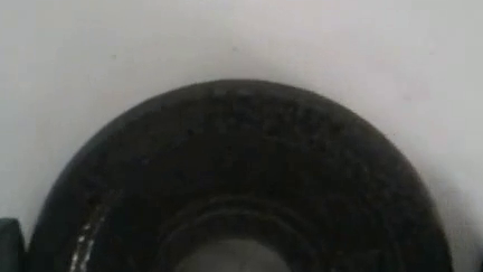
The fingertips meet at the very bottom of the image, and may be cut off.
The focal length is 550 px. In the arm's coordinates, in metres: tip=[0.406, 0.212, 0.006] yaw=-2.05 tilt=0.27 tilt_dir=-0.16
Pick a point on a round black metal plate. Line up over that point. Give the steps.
Round black metal plate: pixel (270, 163)
Where the gripper would land: (266, 250)
Gap right in the picture ≈ 0.001 m
Gap up in the picture ≈ 0.022 m
Picture right, in the arm's axes = (cos(yaw), sin(yaw)) = (cos(-2.05), sin(-2.05)) = (-0.461, -0.887)
Picture up, in the arm's axes = (-sin(yaw), cos(yaw)) = (0.887, -0.461)
Move = gap right * picture right + gap up * picture up = 0.001 * (-0.461, -0.887) + 0.022 * (0.887, -0.461) = (0.019, -0.011) m
Goal = tip + move = (0.406, 0.212) + (0.019, -0.011) = (0.425, 0.201) m
Distance to move = sqrt(0.019^2 + (-0.011)^2) = 0.022 m
Lined up already (within 0.02 m)? 0.022 >= 0.02, so no
